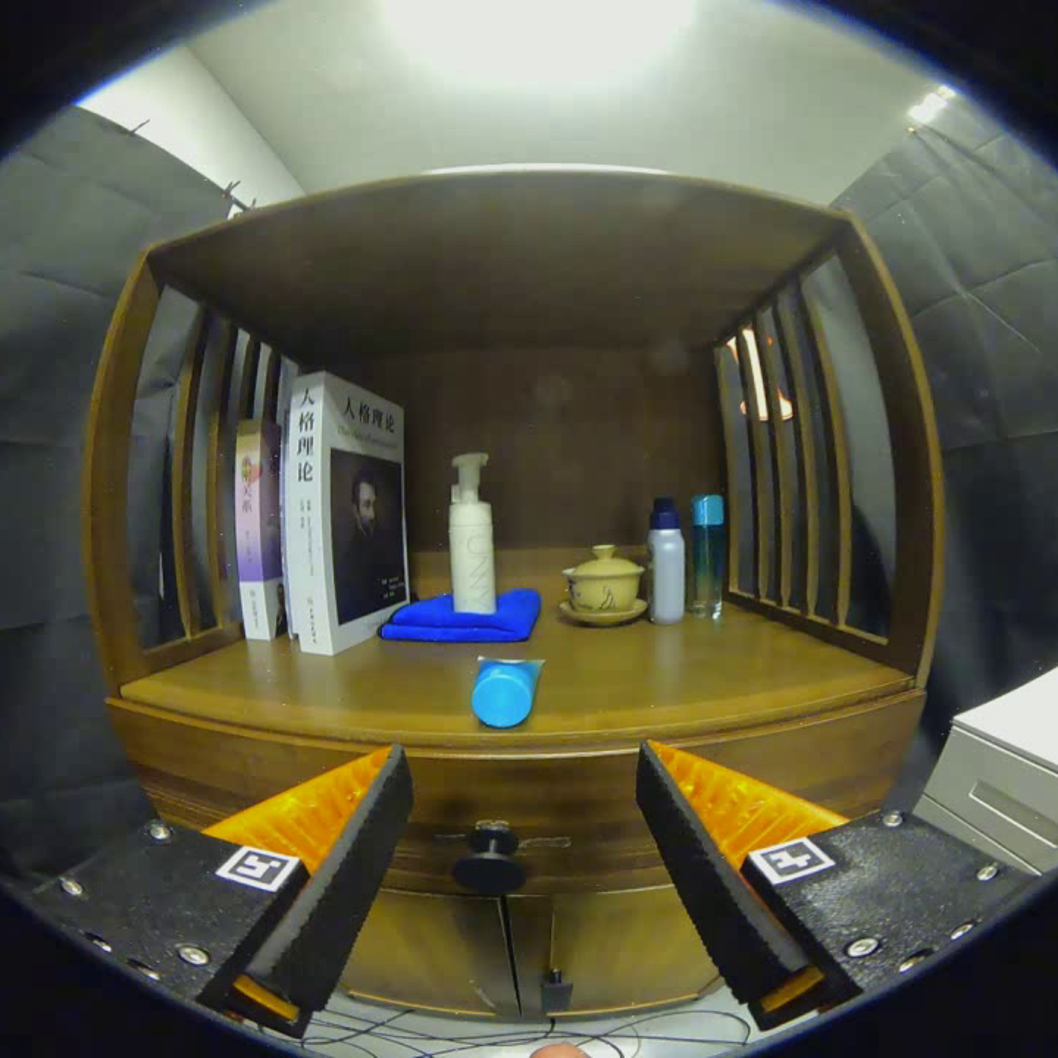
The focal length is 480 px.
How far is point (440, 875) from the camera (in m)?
0.227
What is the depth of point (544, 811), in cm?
22.0
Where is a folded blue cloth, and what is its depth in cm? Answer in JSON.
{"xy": [454, 626], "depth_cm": 42.4}
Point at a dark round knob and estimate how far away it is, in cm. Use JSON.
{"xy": [491, 855], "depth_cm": 19.2}
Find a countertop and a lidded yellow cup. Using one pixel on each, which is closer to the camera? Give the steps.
Countertop: pixel (679, 676), depth ≈ 30.1 cm
Lidded yellow cup: pixel (604, 585), depth ≈ 44.7 cm
Compare the depths: 30.1 < 44.7
Closer to the camera: countertop
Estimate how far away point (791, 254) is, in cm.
27.1
